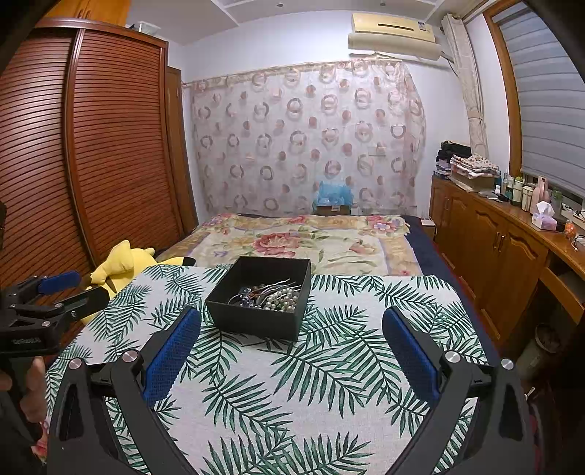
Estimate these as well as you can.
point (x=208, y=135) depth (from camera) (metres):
2.022
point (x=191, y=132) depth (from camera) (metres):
2.034
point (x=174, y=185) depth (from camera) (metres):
1.312
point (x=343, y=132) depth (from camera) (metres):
1.834
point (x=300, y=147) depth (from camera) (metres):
1.959
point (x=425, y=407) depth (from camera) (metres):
0.166
